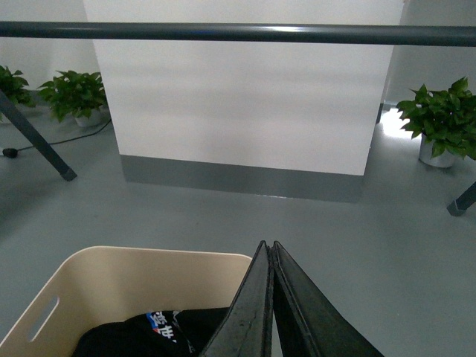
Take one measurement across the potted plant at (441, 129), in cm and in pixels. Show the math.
True size ≈ 32.3 cm
Opposite edges: (434, 91), (448, 166)
Size in pixels = √((448 − 434)² + (166 − 91)²) = 76 px
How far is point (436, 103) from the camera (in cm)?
117.1
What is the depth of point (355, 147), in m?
0.940
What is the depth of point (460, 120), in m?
1.124
